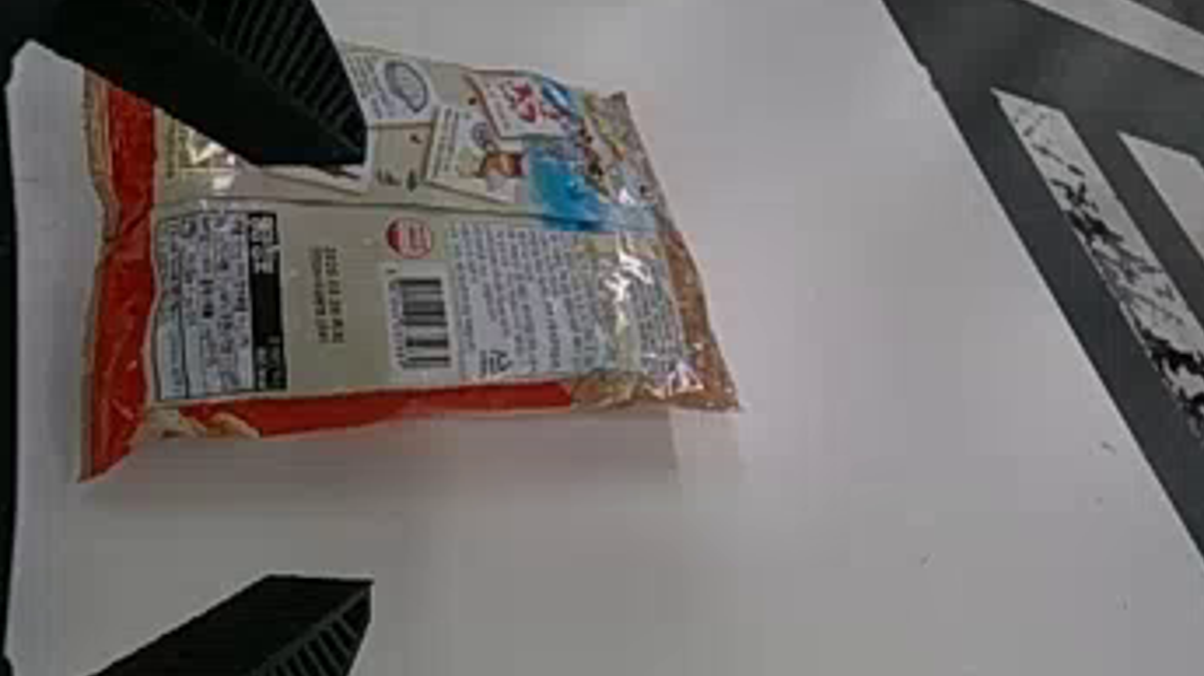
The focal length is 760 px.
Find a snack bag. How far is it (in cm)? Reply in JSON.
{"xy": [456, 274], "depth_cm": 25.9}
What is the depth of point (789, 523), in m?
0.32
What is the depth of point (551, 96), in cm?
32.4
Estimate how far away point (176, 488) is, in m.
0.22
